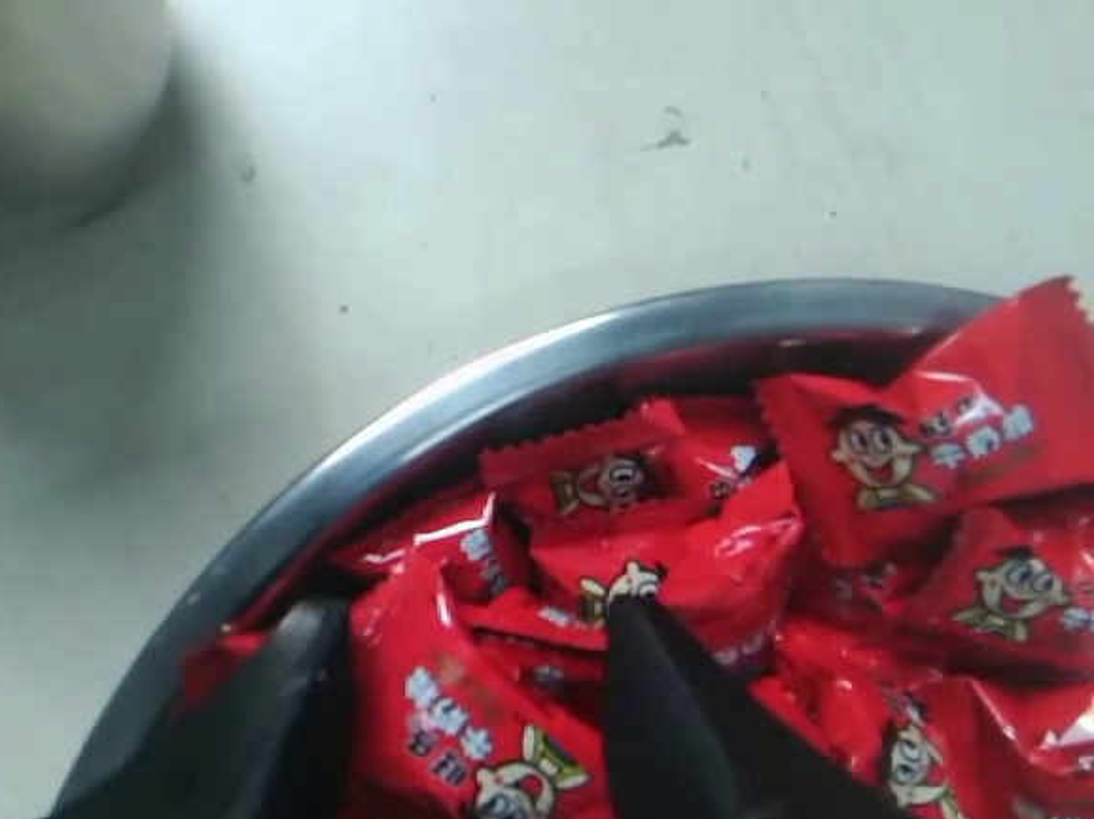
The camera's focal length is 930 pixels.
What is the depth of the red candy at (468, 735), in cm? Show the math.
Actual span ≈ 2.2 cm
Endpoints: (394, 807), (517, 689)
Span in pixels = √((517 − 394)² + (807 − 689)²) = 170 px
Distance from the camera = focal length × actual span / span in pixels = 930 × 2.2 / 170 = 12.0 cm
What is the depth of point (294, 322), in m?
0.17
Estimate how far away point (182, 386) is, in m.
0.17
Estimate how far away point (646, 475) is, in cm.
14.2
